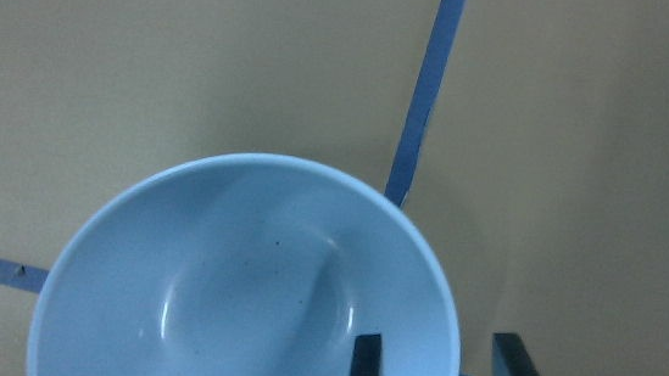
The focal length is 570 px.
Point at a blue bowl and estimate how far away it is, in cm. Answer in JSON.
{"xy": [210, 301], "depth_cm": 22.4}
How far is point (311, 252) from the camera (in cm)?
22.5
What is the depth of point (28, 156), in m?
0.226
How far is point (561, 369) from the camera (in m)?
0.244
